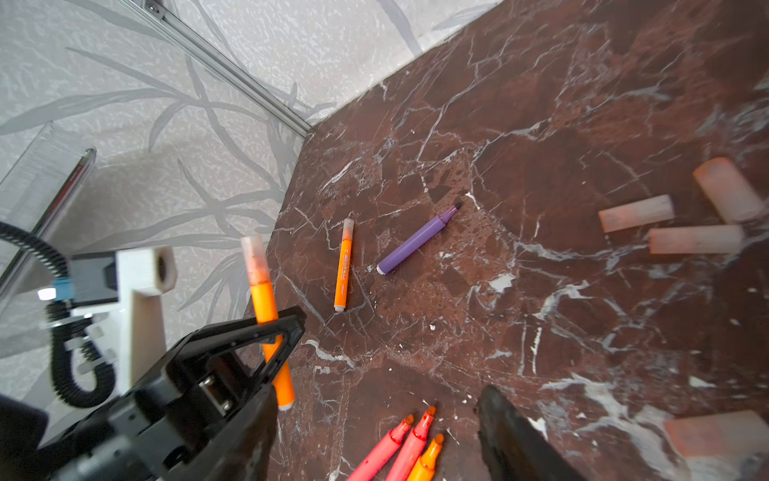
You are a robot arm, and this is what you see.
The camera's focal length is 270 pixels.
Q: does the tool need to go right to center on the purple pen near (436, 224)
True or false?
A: true
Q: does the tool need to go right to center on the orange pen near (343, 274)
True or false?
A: false
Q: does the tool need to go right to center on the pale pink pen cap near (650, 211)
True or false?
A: true
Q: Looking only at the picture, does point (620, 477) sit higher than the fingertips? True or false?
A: false
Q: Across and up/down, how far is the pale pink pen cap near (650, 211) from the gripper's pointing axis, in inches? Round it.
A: right: 7in and up: 1in
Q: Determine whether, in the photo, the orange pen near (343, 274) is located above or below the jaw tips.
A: above
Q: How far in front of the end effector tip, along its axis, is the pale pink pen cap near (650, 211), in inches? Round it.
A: about 4in
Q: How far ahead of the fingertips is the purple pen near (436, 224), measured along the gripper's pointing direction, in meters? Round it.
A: about 0.21m
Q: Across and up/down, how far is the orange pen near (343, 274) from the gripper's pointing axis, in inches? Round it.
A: left: 2in and down: 5in
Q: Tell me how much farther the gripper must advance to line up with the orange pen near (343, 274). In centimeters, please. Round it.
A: about 26cm
